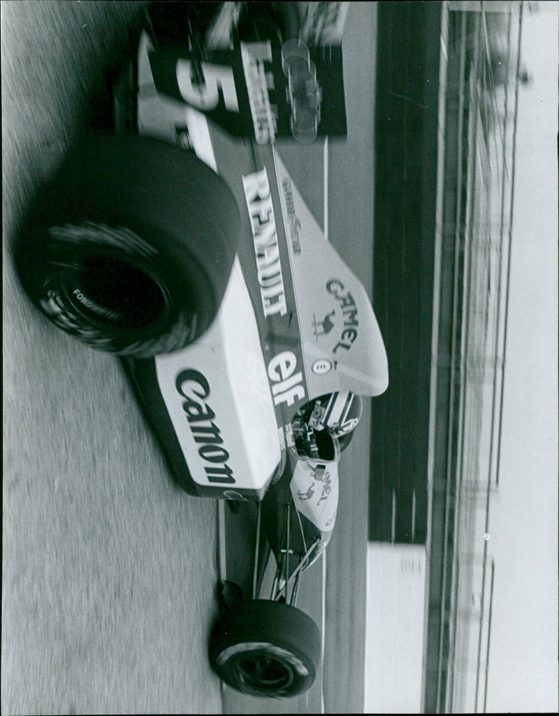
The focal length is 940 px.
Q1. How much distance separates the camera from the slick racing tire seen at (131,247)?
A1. Approx. 10.7 feet.

